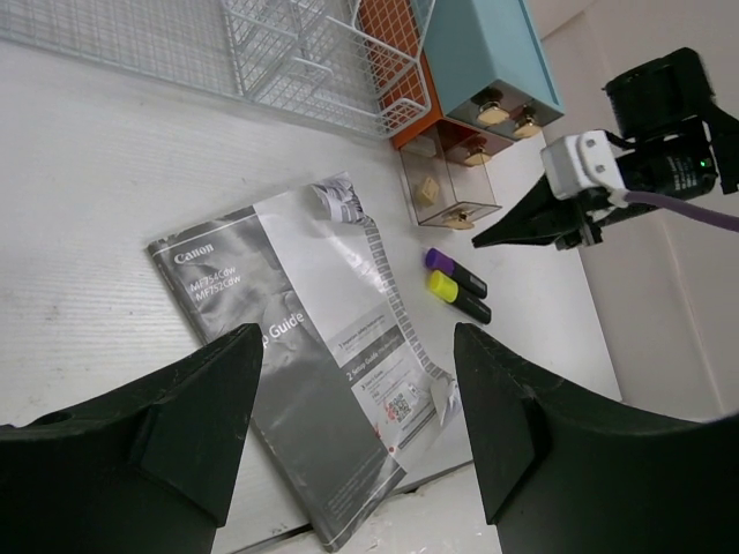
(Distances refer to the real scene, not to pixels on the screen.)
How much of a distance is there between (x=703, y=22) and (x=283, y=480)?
0.918m

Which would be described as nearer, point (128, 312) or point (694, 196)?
point (128, 312)

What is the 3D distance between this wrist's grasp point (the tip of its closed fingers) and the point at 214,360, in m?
0.052

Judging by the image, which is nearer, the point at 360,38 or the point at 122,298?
the point at 122,298

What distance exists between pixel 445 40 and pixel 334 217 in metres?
0.256

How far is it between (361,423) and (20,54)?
0.355 metres

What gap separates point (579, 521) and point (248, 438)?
291 mm

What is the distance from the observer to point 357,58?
0.549 m

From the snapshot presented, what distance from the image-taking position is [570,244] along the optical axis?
41.9 cm

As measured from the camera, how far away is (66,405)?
0.255m

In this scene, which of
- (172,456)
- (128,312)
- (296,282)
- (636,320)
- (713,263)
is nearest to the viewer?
(172,456)

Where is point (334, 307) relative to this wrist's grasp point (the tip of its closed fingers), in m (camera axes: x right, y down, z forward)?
(-0.027, 0.004, 0.241)

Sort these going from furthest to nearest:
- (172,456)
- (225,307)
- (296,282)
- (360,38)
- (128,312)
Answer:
(360,38), (296,282), (225,307), (128,312), (172,456)

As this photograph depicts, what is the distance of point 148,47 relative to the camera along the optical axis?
0.359 metres

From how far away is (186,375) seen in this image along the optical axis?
0.098 m

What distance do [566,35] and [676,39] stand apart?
0.204 metres

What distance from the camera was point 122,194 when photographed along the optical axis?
1.021 ft

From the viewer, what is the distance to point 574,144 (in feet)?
1.047

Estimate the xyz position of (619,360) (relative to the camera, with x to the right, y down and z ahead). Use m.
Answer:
(0.442, 0.138, 0.803)

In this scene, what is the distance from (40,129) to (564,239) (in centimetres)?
42.1

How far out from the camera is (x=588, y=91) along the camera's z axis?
86.1 centimetres

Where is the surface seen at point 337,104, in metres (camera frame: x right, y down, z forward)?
(-0.035, -0.181, 0.454)

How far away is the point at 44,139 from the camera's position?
0.288 m

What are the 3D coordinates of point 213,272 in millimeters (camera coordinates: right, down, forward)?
(-117, -8, 330)

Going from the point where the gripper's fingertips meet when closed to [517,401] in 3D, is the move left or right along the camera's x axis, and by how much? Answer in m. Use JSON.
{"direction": "right", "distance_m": 0.032}

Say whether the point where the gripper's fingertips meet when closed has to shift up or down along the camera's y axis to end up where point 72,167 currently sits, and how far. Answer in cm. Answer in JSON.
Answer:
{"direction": "up", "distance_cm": 9.3}
